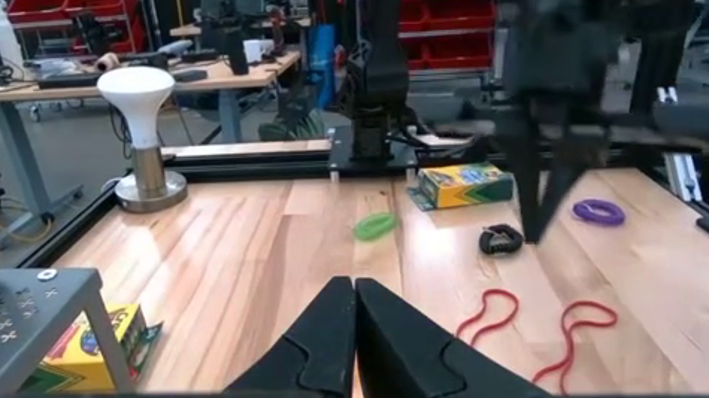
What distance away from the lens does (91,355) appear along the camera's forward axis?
13.30 inches

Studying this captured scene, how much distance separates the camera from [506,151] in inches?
13.65

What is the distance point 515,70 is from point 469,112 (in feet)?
0.17

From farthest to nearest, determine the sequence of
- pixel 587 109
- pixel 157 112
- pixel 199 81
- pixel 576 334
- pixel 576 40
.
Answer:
pixel 199 81
pixel 157 112
pixel 576 334
pixel 587 109
pixel 576 40

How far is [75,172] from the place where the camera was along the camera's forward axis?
9.805ft

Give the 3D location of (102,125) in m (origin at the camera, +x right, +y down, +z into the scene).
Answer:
(-2.091, -0.608, 3.844)

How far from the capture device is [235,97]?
7.591ft

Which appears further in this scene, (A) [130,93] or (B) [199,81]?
(B) [199,81]

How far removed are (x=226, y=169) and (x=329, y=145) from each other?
17.6 cm

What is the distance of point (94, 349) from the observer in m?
0.34

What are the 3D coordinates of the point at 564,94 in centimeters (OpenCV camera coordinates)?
(13.0, -6.5, 31.6)

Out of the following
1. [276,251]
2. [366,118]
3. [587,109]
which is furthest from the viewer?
[366,118]

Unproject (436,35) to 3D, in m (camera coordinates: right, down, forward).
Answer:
(0.647, -1.317, 4.010)

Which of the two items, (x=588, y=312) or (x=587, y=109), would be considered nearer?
(x=587, y=109)

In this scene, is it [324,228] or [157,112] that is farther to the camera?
[157,112]

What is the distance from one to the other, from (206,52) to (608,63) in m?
2.21

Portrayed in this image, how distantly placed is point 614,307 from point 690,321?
0.172 ft

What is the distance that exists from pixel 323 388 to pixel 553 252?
1.596ft

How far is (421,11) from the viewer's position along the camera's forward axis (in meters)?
3.97

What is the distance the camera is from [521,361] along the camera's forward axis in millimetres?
363

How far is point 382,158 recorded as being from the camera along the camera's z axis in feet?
2.32

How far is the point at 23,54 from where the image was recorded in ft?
7.65
